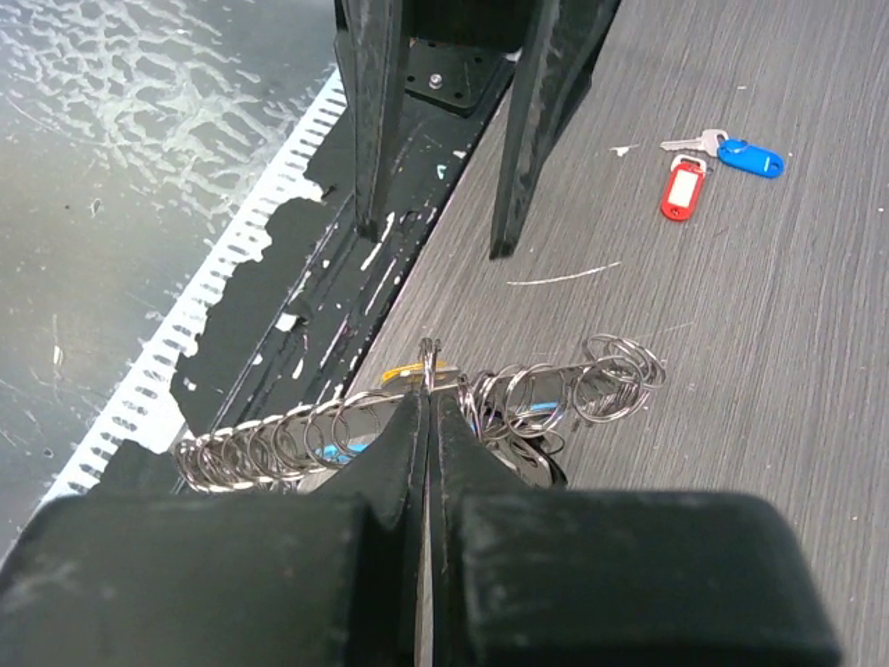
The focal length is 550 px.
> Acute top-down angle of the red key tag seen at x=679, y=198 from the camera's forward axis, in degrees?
21
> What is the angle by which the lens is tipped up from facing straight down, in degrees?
21
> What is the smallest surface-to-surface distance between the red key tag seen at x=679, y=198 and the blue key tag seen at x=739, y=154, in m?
0.014
